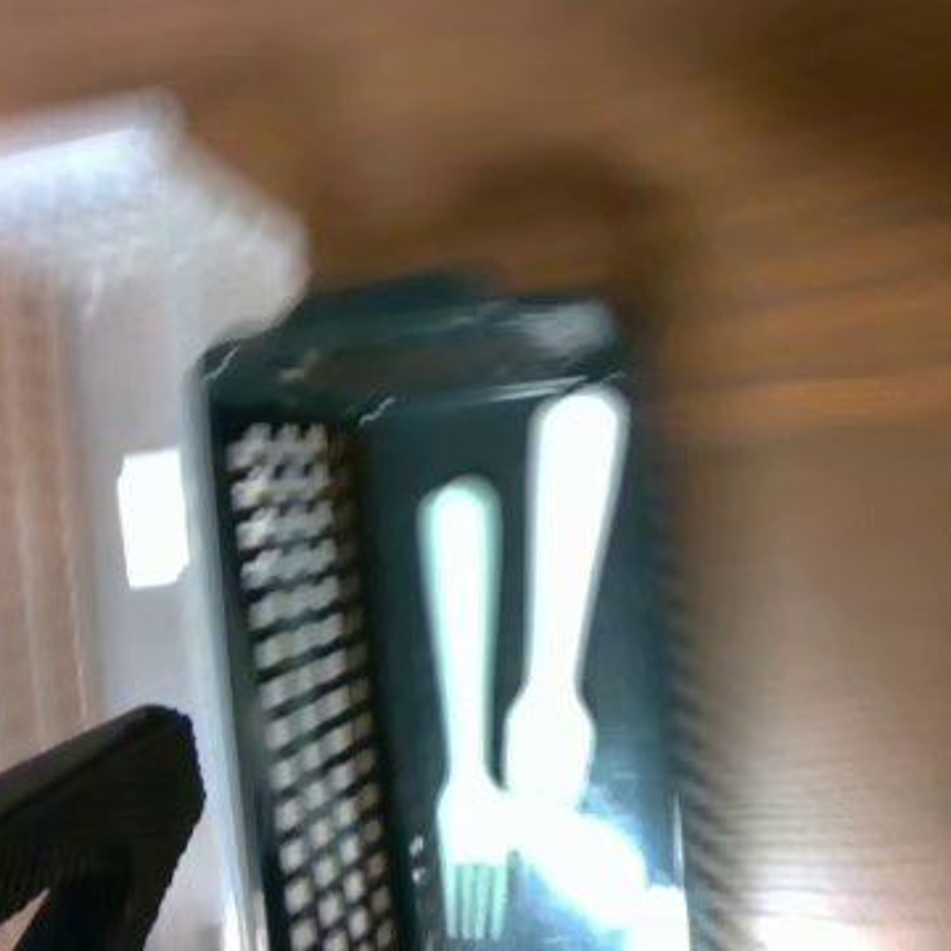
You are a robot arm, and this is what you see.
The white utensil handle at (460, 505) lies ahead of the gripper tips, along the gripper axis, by 20.4 cm.
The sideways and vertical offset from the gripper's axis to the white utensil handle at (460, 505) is 4.8 cm left and 6.8 cm down.
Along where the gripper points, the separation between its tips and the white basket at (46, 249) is 22.3 cm.
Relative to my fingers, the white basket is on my left.
